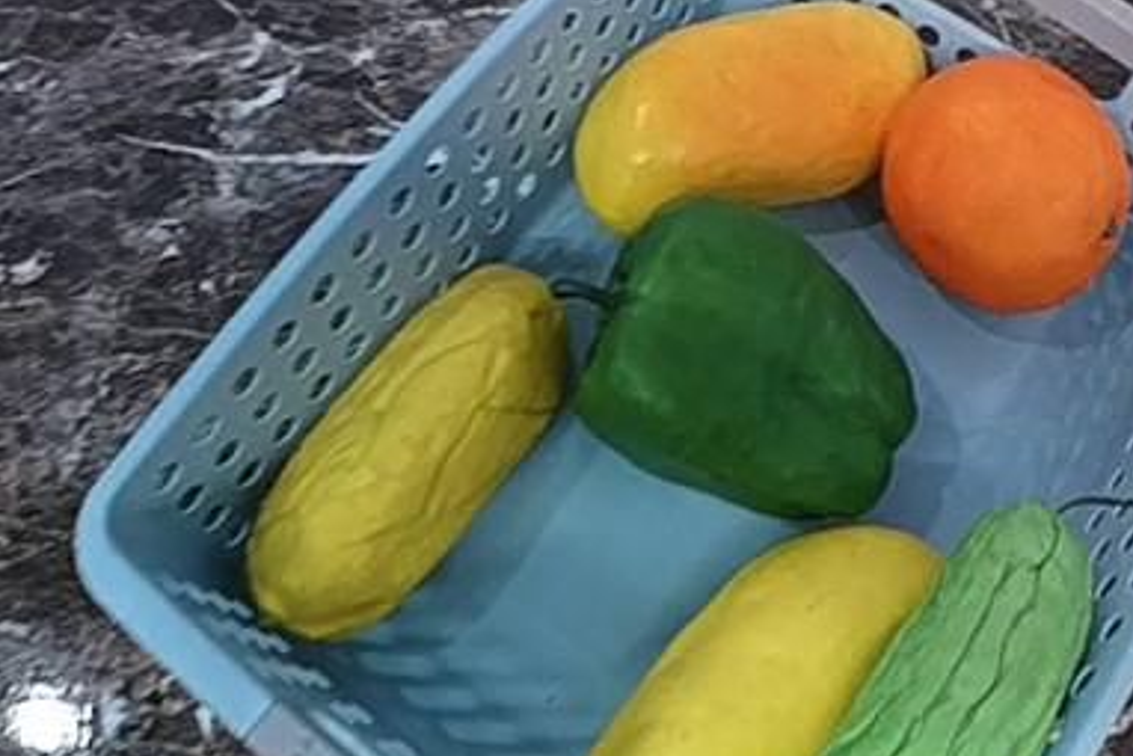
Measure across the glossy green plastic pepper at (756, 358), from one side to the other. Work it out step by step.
Real size ~ 6.8 cm
Opposite edges: (711, 491), (799, 236)
Apparent size = sqrt((799 - 711)**2 + (491 - 236)**2) = 270 px
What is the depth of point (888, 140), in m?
0.266
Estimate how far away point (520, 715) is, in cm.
27.5
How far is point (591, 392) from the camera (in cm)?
25.1
